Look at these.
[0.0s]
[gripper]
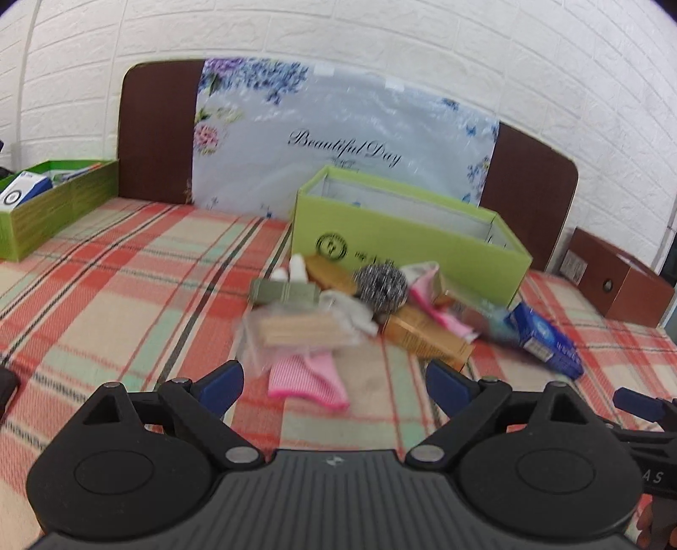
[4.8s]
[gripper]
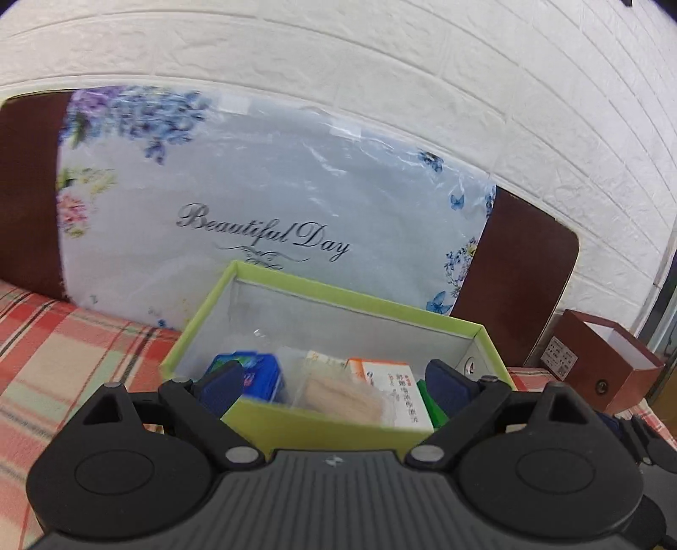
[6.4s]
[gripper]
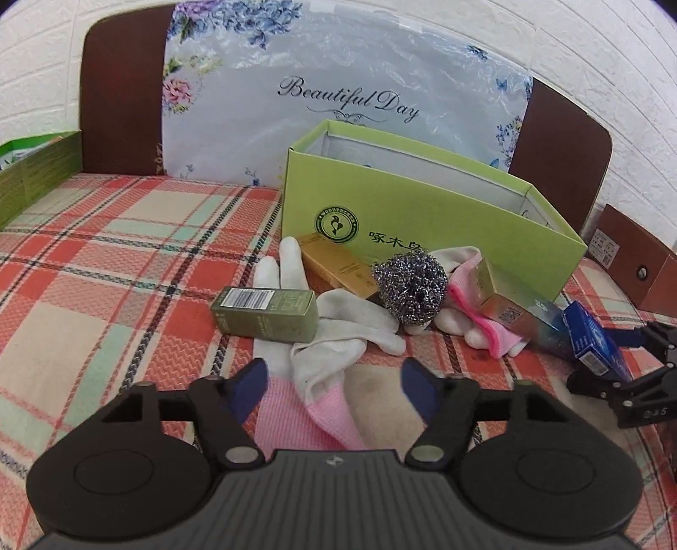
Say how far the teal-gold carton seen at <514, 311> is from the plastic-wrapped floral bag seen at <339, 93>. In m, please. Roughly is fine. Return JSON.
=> {"estimate_m": 0.31}
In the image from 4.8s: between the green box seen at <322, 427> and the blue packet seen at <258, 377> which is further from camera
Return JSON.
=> {"estimate": "blue packet"}
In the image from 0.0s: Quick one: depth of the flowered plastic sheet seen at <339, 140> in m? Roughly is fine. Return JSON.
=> {"estimate_m": 0.44}
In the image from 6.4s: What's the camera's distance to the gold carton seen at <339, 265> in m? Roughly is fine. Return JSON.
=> {"estimate_m": 0.23}
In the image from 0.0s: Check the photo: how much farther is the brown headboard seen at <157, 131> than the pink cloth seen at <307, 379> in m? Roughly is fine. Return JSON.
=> {"estimate_m": 0.20}
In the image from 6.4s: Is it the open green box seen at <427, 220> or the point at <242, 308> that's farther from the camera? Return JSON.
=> {"estimate": "open green box seen at <427, 220>"}
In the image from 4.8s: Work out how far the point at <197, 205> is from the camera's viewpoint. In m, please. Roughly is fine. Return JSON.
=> {"estimate_m": 0.28}
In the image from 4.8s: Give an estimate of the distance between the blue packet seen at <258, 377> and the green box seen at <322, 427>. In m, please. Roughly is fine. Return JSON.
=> {"estimate_m": 0.06}
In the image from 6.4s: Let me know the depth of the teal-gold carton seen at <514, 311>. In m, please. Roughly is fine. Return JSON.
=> {"estimate_m": 0.20}
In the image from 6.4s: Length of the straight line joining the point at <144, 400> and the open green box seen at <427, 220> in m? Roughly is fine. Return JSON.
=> {"estimate_m": 0.23}
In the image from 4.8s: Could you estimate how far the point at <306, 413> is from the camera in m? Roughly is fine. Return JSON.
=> {"estimate_m": 0.17}
